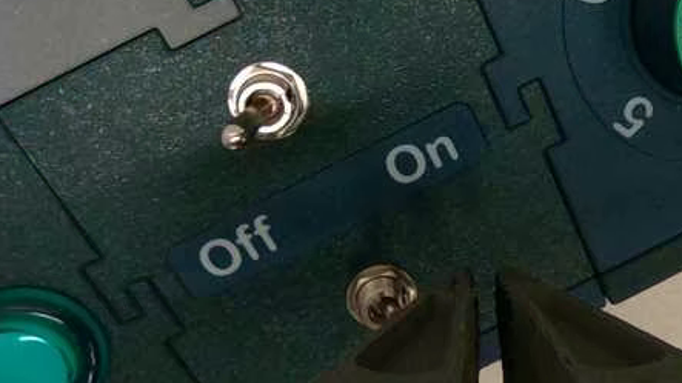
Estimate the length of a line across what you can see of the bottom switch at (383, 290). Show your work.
True size ≈ 1.6 cm
Endpoints: (353, 317), (405, 272)
Size in pixels = √((405 - 353)² + (317 - 272)²) = 69 px
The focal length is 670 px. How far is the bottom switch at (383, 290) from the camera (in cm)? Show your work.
Distance = focal length × true size / size in pixels = 670 × 1.6 / 69 = 15.5 cm
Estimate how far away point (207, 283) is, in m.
0.151
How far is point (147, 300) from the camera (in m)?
0.150
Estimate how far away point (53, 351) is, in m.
0.142
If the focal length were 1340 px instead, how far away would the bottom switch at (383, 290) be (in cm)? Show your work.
Distance = focal length × true size / size in pixels = 1340 × 1.6 / 69 = 31.1 cm
